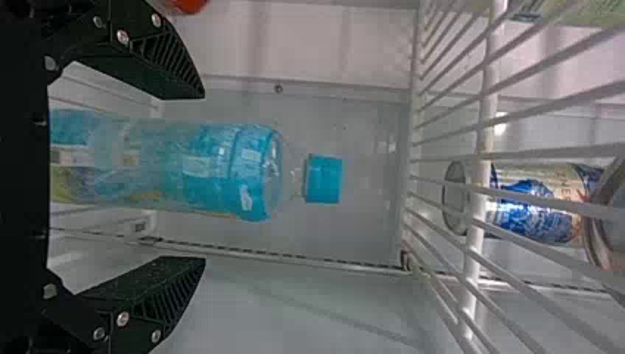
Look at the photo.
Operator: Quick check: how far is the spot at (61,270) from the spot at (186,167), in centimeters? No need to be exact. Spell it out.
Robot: Fifteen centimetres
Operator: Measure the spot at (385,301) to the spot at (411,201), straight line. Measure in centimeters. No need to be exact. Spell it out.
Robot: Twelve centimetres
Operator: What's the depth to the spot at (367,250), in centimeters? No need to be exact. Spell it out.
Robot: Thirty-five centimetres
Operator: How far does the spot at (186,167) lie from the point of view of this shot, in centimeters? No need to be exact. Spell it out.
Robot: Eighteen centimetres
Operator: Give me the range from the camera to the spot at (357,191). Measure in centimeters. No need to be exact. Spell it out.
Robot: Thirty-five centimetres
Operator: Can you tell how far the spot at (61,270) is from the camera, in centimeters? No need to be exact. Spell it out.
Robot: Twenty-four centimetres
